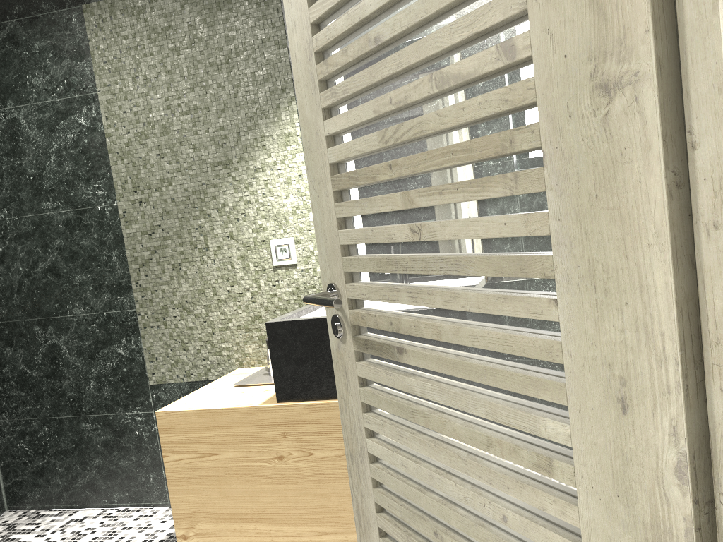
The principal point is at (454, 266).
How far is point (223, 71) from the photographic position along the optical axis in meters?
2.96

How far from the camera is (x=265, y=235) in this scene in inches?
119

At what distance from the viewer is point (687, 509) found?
2.59 ft

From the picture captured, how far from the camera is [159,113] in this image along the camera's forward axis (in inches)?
120

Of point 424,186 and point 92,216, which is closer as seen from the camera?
point 424,186

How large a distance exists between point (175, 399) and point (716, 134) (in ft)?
10.5

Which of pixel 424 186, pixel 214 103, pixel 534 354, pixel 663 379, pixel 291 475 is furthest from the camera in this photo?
pixel 214 103

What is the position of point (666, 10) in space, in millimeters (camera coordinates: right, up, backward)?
(258, 309, -745)

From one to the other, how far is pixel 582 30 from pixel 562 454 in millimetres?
641

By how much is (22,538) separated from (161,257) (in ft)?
5.22

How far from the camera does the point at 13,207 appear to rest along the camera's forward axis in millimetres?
3268

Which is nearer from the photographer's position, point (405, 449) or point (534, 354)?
point (534, 354)

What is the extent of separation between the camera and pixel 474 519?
122 cm

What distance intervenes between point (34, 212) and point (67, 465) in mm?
1391

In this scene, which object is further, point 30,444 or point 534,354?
point 30,444

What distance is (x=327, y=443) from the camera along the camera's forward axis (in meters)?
2.38

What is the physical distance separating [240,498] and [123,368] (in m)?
1.25

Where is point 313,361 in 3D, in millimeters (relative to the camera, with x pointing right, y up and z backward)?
(-540, -367, -2373)

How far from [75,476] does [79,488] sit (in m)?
0.07

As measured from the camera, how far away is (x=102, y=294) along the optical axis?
3229 millimetres

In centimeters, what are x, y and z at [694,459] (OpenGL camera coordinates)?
(31, -25, -78)

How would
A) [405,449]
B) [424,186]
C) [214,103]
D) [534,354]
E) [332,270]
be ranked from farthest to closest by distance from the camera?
[214,103] > [332,270] > [405,449] > [424,186] > [534,354]

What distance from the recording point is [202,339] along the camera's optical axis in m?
3.14
